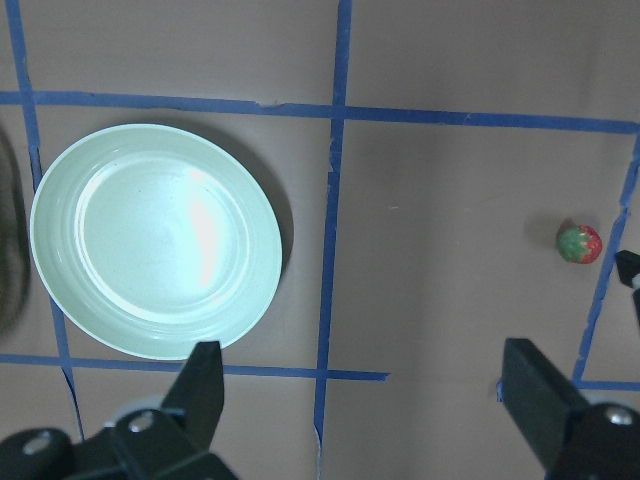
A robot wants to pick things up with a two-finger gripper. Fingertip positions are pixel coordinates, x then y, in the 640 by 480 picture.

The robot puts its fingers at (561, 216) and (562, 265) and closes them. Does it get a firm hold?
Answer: Yes

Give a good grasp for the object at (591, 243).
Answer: [[550, 265], [594, 213]]

